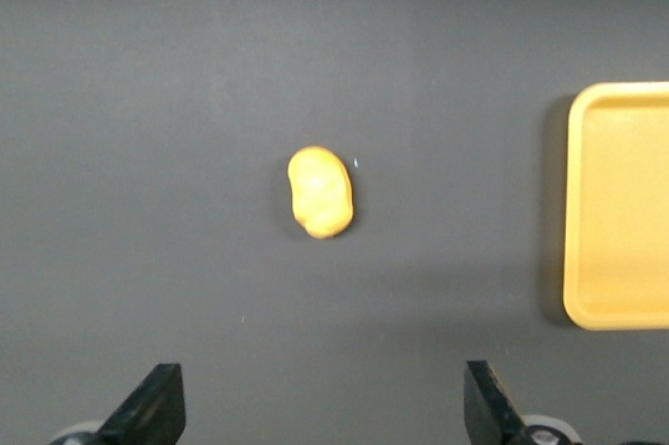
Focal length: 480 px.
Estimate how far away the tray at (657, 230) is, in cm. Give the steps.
True size ≈ 26.4 cm
Edge pixels: (656, 82), (656, 327)
Size in pixels = 327 - 82 = 245 px
Distance = focal length * true size / size in pixels = 480 * 26.4 / 245 = 51.7 cm
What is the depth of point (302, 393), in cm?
56.1
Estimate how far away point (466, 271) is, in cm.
54.4
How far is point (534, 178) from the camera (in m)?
0.531
